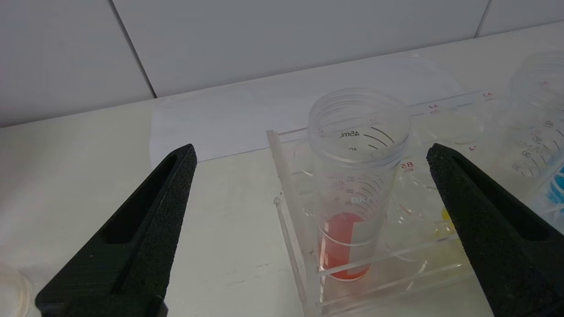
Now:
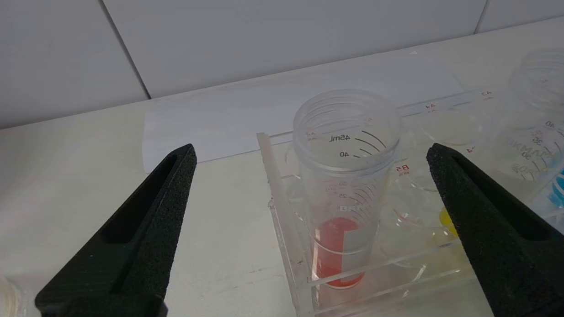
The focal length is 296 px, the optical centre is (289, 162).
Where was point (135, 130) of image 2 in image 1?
[141, 129]
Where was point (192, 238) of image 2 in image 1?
[199, 233]
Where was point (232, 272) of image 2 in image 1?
[238, 266]
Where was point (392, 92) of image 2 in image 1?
[394, 92]
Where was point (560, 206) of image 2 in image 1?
[557, 203]
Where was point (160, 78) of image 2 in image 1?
[166, 77]
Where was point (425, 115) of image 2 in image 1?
[427, 115]
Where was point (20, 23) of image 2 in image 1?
[32, 23]
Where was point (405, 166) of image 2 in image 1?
[409, 163]
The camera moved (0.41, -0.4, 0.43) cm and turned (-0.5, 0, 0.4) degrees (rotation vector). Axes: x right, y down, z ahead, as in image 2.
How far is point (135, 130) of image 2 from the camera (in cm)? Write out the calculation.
In image 1: (141, 129)
Lens distortion: small
With the camera's turn undone = (141, 129) rotated by (0.5, 0, -0.4) degrees = (141, 127)
Parallax in x = 141 - 135 = 6 px, too small to triangulate
Depth ≈ 28.6 cm
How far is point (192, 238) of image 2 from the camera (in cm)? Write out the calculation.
In image 1: (199, 233)
Lens distortion: small
With the camera's turn undone = (199, 233) rotated by (0.5, 0, -0.4) degrees = (200, 231)
Parallax in x = 200 - 192 = 8 px, too small to triangulate
Depth ≈ 20.4 cm
